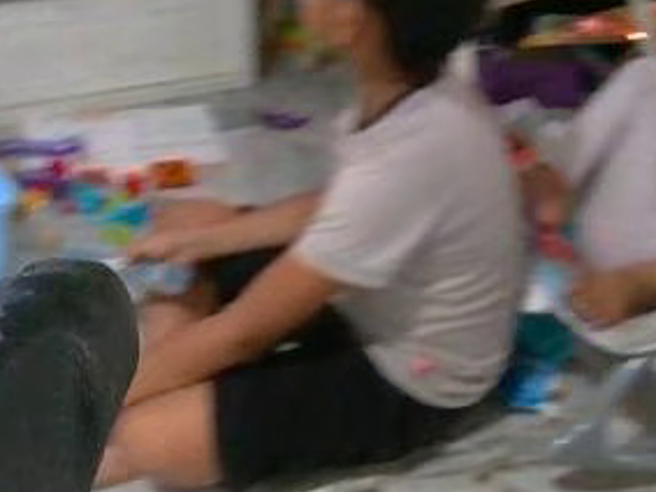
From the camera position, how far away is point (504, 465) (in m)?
1.219

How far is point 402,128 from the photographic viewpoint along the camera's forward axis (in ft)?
3.301

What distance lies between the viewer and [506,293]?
3.662 ft

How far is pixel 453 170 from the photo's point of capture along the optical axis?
1.006 metres

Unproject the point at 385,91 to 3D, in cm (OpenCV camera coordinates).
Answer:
(6.4, -16.8, 104.0)

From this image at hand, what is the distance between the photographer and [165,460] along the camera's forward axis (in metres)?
1.072

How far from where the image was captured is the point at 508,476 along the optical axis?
1.204 m

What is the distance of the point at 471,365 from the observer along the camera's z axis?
114.4 cm

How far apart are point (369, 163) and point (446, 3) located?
0.182 metres

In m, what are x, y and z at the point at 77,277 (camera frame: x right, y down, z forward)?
(-0.025, 0.003, 0.096)

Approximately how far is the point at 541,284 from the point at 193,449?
461mm

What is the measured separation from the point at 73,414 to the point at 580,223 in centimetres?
124.9

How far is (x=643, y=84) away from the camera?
127.1cm

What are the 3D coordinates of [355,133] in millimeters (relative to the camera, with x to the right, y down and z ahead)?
(31, -124, 1052)

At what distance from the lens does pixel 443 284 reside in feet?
3.502
